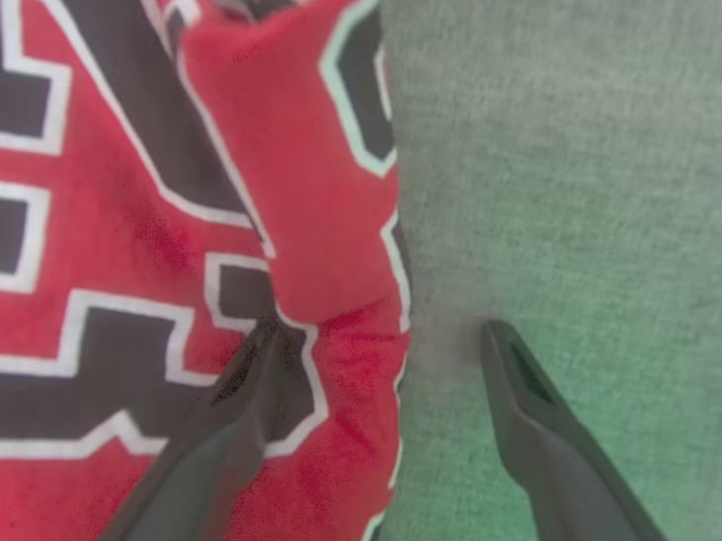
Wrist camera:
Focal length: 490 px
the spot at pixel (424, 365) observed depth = 0.102 meters
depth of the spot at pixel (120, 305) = 0.113 meters
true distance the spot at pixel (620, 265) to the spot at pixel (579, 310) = 0.012 meters
